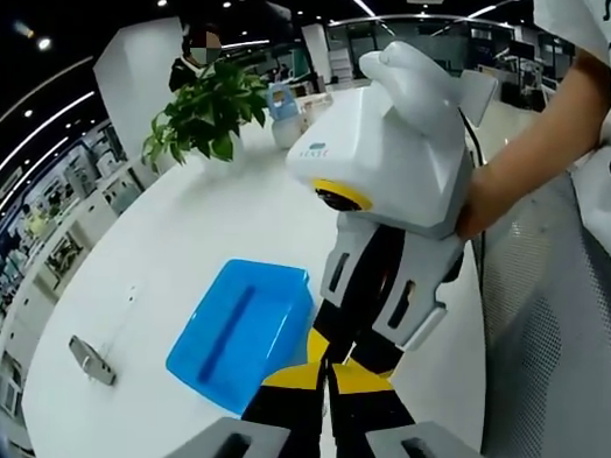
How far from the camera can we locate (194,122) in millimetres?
539

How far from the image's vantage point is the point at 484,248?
0.27m

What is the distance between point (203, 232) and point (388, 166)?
19.27 inches

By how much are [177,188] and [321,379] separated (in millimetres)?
858

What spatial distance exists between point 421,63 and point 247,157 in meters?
0.76

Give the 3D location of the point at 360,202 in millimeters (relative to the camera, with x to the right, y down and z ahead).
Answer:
(22, -11, 95)

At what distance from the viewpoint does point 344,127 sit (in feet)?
0.29

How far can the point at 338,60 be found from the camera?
4606 millimetres

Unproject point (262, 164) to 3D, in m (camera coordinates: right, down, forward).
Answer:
(-0.124, -0.184, 0.683)

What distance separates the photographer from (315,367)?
0.332 feet

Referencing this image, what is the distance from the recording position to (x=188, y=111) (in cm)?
52.5

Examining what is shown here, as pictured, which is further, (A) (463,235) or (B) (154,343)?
(B) (154,343)

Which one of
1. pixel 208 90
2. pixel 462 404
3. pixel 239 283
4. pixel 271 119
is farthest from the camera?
pixel 271 119

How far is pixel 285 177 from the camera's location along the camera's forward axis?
57.6cm

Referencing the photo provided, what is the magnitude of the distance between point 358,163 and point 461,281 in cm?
25.7

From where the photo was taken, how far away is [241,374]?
0.24 metres

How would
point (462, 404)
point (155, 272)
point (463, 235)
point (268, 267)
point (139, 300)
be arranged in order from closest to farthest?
point (463, 235) → point (462, 404) → point (268, 267) → point (139, 300) → point (155, 272)

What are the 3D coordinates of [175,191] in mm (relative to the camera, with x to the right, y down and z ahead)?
(-457, -134, 768)

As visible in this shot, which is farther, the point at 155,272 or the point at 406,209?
the point at 155,272

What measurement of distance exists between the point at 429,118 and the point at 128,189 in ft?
14.35

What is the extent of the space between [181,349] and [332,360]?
0.638 feet

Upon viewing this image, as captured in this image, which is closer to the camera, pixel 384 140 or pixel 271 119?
pixel 384 140

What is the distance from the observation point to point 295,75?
163.3 centimetres
